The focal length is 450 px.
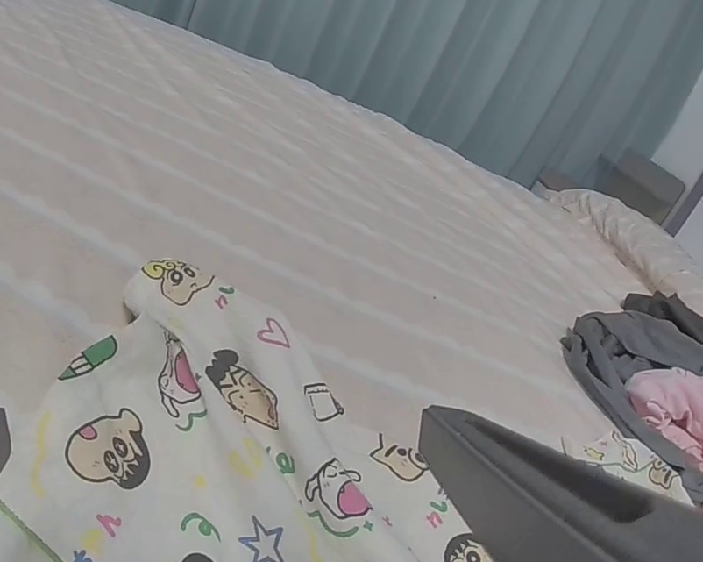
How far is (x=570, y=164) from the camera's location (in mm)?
1685

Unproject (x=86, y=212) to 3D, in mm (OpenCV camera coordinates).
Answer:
(-206, -50, 313)

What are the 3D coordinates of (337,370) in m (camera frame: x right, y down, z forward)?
(-0.009, 0.064, 0.336)

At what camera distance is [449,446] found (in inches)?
3.73

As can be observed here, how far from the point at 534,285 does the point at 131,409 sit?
0.61 metres

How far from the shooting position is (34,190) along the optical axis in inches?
11.63

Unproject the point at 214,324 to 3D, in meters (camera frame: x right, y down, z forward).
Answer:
(-0.087, 0.030, 0.289)

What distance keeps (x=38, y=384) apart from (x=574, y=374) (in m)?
0.53

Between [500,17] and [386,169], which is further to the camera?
[500,17]

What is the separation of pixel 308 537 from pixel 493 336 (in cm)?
33.1

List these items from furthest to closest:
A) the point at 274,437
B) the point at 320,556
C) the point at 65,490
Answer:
the point at 274,437 > the point at 320,556 > the point at 65,490

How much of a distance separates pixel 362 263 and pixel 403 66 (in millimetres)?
1131

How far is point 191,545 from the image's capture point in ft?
0.61

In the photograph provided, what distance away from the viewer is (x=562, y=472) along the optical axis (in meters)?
0.07

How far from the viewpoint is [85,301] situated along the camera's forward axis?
0.833 ft

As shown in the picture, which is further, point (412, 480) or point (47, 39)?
point (47, 39)

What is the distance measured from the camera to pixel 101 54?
0.60m

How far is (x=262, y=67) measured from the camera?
3.355 ft

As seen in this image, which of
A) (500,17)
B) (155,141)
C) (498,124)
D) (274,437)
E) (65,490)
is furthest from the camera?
(498,124)

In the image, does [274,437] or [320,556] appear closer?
[320,556]

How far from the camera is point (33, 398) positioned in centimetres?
19.2

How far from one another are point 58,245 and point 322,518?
0.797ft

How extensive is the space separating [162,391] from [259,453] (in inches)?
2.49
